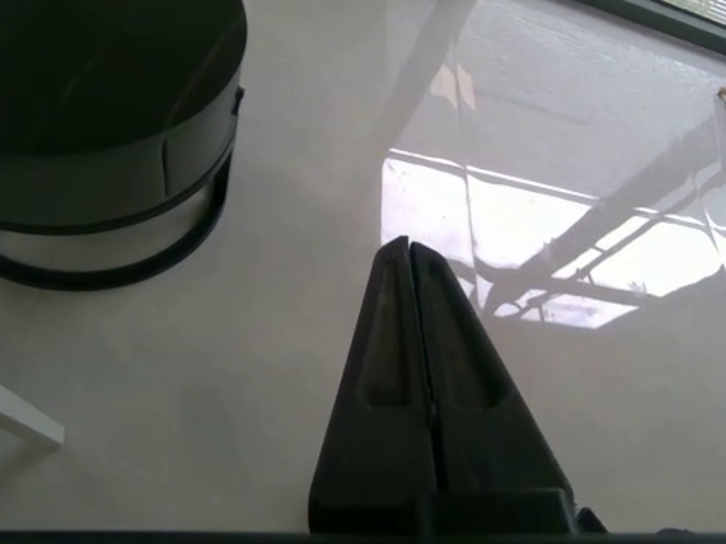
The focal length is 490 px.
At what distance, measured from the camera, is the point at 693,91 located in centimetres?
145.0

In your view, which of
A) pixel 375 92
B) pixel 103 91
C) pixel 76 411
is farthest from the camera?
pixel 375 92

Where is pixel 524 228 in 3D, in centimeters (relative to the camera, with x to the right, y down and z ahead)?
(35.0, -9.5, 107.2)

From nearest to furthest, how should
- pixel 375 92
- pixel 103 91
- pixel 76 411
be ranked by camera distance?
pixel 103 91 → pixel 76 411 → pixel 375 92

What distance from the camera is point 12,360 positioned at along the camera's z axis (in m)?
0.74

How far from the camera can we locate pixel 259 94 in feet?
3.35

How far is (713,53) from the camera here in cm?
156.3

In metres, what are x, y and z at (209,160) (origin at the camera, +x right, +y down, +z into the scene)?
(-0.196, -0.142, 0.626)

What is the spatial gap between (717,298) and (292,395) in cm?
102.0

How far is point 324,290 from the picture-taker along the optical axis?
2.959ft

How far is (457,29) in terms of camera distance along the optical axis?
126.8cm

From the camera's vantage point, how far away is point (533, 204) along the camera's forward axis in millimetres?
1104

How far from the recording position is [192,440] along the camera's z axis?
0.77 metres

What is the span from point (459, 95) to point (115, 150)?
882mm

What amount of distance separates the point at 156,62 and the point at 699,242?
1.27 metres

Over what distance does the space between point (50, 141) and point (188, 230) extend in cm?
40.1

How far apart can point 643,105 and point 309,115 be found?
3.138 feet

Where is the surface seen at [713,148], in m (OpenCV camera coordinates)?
(0.983, -0.347, 1.364)

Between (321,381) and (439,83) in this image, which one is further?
(439,83)

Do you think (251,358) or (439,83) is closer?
(251,358)

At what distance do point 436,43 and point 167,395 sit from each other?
101.6 centimetres

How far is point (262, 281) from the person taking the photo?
34.55 inches

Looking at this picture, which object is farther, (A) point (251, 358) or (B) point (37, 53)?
(A) point (251, 358)
